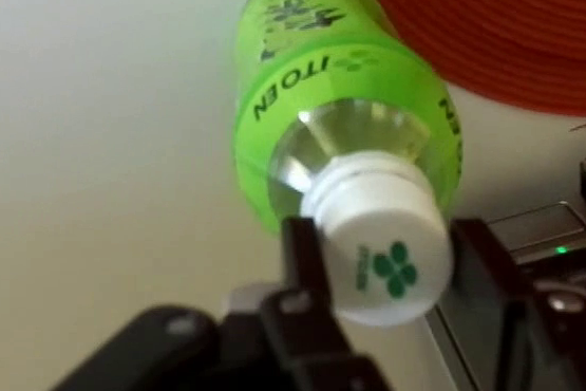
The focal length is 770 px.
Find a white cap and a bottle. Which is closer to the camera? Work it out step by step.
White cap: at (370, 206), depth ≈ 16.2 cm
Bottle: at (346, 135), depth ≈ 19.0 cm
Comparison: 16.2 < 19.0
Answer: white cap
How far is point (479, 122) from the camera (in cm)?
37.9
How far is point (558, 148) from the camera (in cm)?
38.7
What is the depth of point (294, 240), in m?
0.15
